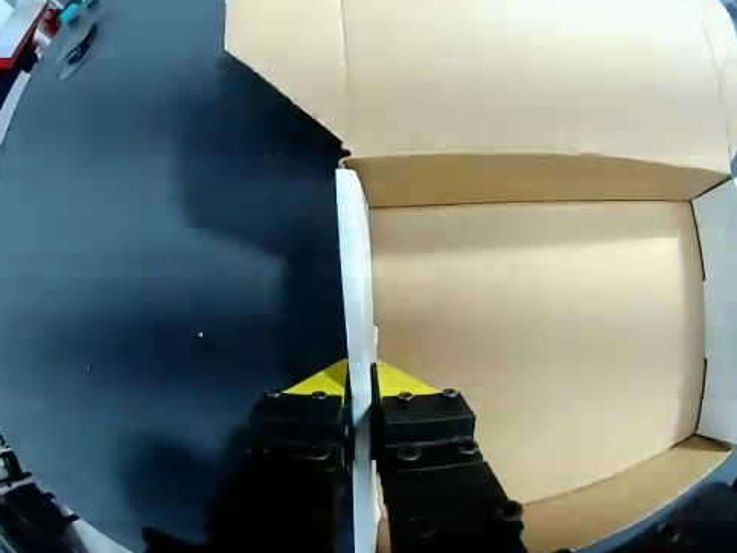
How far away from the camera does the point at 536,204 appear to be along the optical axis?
0.114 m

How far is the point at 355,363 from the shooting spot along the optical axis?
0.309ft

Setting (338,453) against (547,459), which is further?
(547,459)

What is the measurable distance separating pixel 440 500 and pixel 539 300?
3.29 inches

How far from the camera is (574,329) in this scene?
0.110 meters

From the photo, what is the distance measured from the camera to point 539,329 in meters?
0.108

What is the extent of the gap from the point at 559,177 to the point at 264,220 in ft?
0.383

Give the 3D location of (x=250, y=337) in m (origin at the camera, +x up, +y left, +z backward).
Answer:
(-0.026, 0.048, -0.125)

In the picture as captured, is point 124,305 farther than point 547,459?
Yes

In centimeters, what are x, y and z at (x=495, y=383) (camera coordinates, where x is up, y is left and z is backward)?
(-4.1, -4.8, -11.1)

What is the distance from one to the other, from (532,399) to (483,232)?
7.0 cm

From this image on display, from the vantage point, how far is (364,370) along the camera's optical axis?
0.309ft

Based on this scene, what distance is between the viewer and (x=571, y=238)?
11.0 centimetres

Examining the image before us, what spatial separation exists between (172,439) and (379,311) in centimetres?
12.2

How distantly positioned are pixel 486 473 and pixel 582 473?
0.322 feet

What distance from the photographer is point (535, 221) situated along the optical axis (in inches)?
4.48

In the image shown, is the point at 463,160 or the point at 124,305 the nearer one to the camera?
the point at 463,160

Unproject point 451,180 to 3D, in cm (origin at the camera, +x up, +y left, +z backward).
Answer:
(3.1, -2.7, -10.0)

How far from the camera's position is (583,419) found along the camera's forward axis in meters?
0.105

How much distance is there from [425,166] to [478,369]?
7.4 centimetres

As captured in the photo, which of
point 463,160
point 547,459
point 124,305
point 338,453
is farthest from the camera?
point 124,305

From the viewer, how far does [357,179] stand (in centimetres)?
9.1

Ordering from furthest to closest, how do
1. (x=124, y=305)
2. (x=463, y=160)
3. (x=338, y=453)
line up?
(x=124, y=305)
(x=463, y=160)
(x=338, y=453)
